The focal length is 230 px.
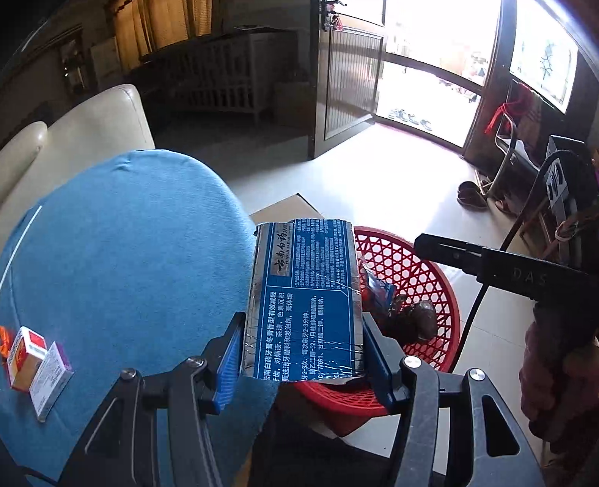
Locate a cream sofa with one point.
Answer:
(91, 122)

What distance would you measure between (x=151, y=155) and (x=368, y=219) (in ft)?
3.14

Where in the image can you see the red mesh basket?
[425, 278]

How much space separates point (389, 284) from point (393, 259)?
38 millimetres

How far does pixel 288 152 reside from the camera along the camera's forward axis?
1.49 m

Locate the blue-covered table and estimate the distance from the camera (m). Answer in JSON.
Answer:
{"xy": [122, 255], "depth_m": 0.228}

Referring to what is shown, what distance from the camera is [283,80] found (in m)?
1.59

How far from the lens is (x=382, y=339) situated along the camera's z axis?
0.09 metres

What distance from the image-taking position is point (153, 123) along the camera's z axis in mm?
1885

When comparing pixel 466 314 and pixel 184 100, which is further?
pixel 184 100

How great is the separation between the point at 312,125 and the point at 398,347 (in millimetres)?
1409

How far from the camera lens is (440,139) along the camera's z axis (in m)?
1.73

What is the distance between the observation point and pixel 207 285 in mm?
206

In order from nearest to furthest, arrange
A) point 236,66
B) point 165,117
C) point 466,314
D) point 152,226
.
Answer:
point 152,226, point 466,314, point 236,66, point 165,117

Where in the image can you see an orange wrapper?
(4, 341)

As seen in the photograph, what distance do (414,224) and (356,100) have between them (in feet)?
3.43

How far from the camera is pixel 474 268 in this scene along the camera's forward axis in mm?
115

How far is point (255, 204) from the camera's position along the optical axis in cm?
116.7

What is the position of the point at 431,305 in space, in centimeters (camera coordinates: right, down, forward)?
(17.6, 8.0, 26.5)

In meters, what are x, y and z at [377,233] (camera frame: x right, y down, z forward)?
(0.109, -0.015, 0.312)

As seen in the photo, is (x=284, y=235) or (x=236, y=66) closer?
(x=284, y=235)
